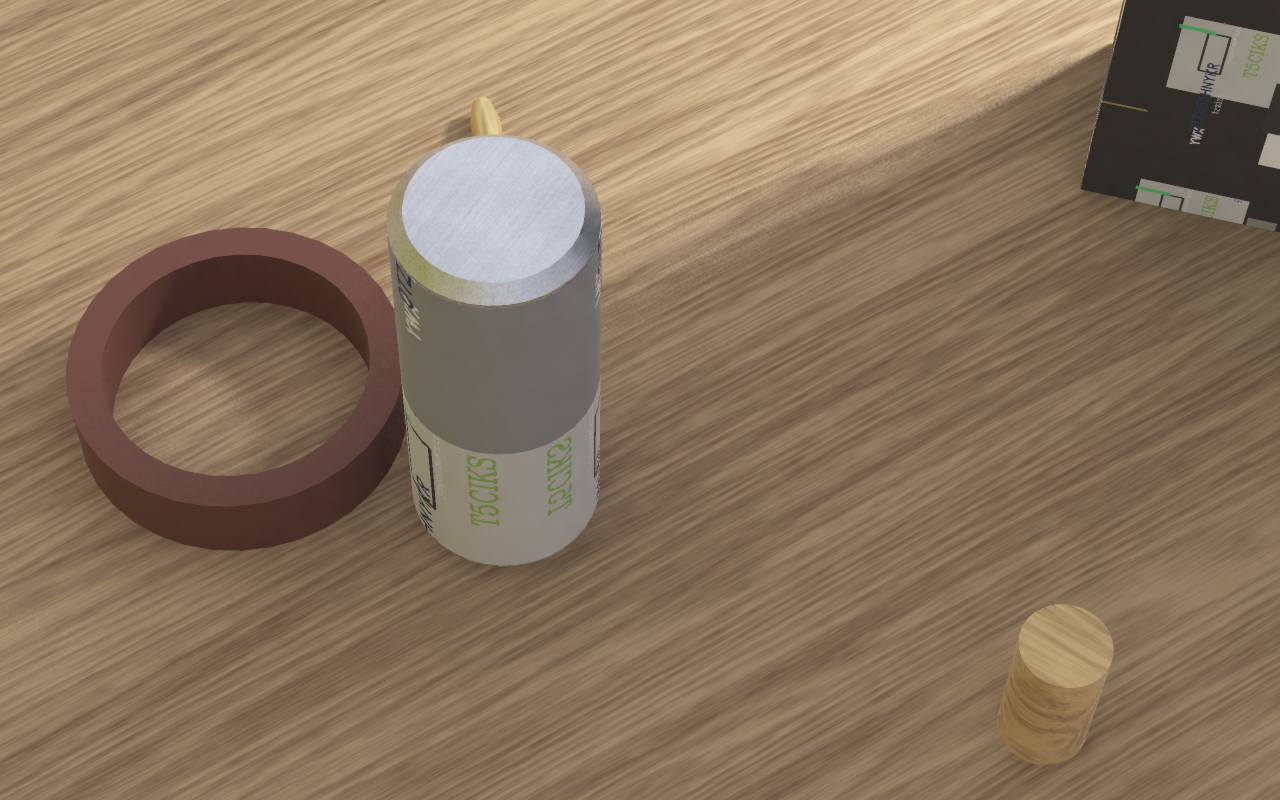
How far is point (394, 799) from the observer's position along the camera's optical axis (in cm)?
74.0

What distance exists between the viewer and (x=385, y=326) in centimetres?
79.5

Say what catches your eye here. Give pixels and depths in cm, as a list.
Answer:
- cylinder (1054, 684): 71.2 cm

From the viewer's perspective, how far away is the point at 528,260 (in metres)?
0.673

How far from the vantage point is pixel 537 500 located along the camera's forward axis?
0.749 meters

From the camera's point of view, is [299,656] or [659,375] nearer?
[299,656]

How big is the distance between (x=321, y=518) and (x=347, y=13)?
0.193 m

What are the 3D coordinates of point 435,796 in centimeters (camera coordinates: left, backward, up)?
(5.5, -74.1, -10.6)

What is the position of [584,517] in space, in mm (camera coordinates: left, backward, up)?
(16, -777, -33)

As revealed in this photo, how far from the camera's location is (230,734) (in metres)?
0.750

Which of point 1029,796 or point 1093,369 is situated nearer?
point 1029,796

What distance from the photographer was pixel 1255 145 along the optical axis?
819 mm

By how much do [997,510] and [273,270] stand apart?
222 mm

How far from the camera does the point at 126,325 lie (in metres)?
0.803

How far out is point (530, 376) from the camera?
0.698 meters

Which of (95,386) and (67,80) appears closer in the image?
(95,386)

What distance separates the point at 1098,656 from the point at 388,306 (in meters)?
0.228

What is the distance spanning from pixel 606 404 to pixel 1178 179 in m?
0.188
